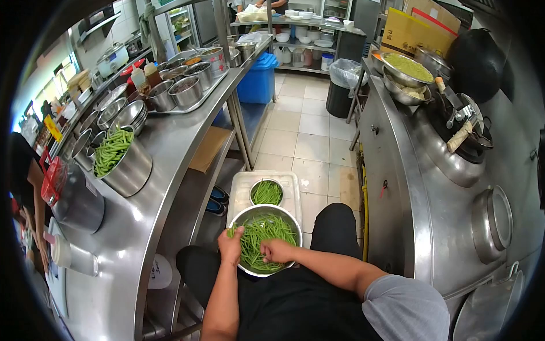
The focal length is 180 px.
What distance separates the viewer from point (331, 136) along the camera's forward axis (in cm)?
161.9

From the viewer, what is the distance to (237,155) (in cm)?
130.8

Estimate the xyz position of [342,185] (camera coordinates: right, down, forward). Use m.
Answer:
(0.559, 0.126, 1.345)

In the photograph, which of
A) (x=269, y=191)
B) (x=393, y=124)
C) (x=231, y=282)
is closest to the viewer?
(x=231, y=282)

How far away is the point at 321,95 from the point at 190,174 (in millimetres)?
1801

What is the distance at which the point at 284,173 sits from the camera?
102.9 centimetres

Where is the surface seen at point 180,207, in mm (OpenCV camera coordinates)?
(-429, 172, 736)

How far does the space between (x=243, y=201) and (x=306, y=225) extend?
1.649 ft

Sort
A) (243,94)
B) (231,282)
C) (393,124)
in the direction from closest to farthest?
(231,282), (393,124), (243,94)

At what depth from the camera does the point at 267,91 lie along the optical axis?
151.7 cm

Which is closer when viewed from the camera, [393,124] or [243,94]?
[393,124]

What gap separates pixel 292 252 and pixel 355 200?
3.059 feet

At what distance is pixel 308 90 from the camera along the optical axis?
2088 mm

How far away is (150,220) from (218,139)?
616 mm

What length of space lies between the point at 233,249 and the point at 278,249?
0.504 ft

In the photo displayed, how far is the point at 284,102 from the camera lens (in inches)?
75.70

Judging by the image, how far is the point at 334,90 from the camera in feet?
5.051

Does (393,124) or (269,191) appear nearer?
(393,124)

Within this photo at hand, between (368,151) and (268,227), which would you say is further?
(368,151)

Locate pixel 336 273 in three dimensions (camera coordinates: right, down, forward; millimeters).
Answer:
(179, 297, 423)

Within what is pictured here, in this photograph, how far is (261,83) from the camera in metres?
1.474

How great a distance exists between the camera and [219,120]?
5.124 ft

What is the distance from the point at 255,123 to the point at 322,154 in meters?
0.648
